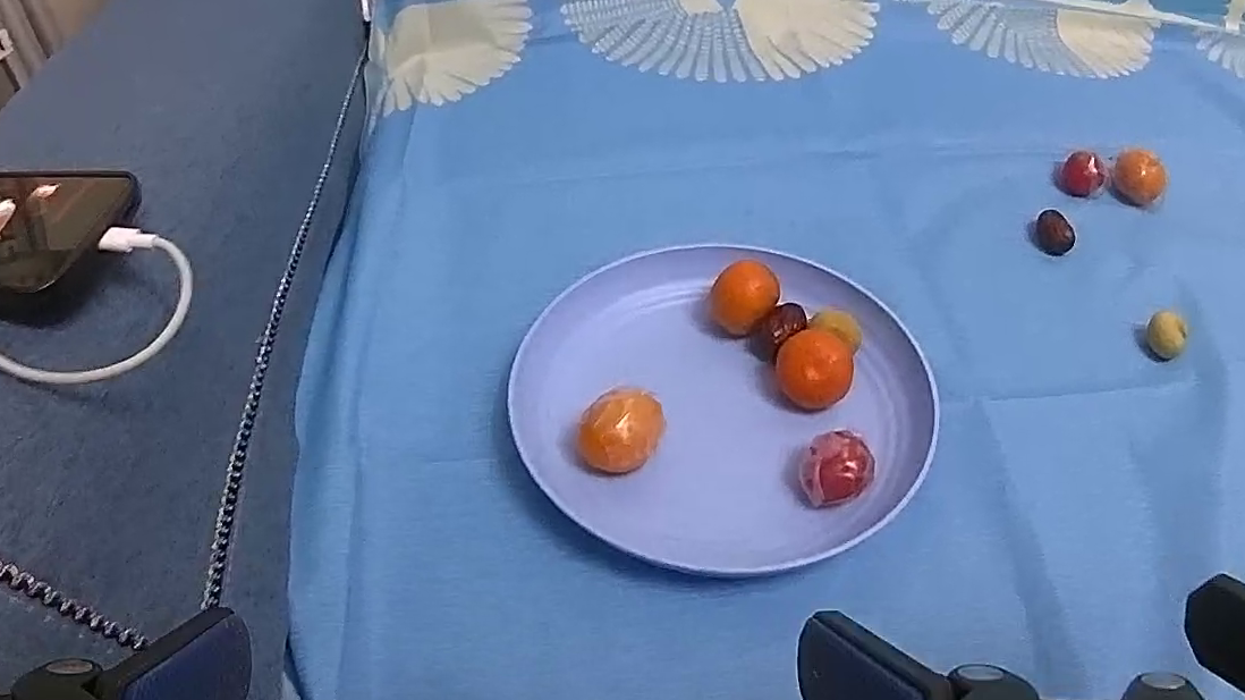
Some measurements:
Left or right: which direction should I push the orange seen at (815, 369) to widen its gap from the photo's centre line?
right
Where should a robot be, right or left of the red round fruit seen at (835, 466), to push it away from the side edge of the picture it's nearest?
right
